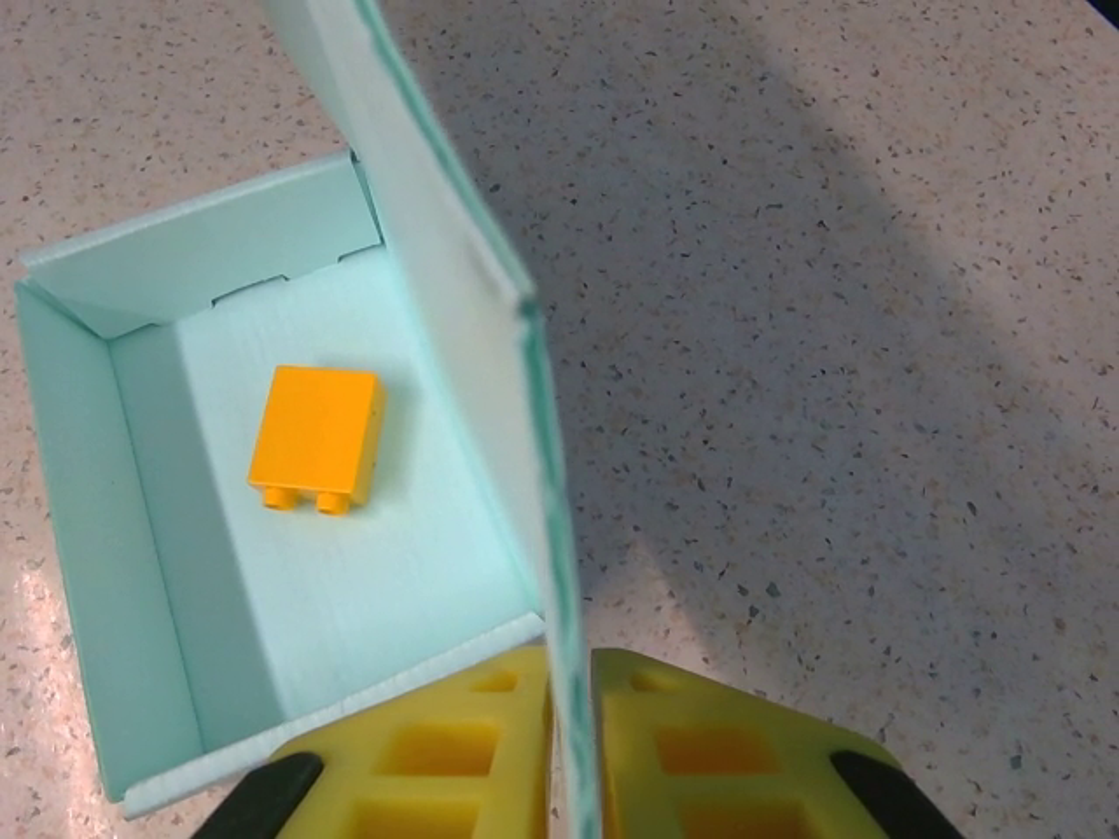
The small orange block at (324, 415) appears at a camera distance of 20 cm.
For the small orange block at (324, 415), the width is 3 cm.
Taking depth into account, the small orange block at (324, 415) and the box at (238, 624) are 7 cm apart.
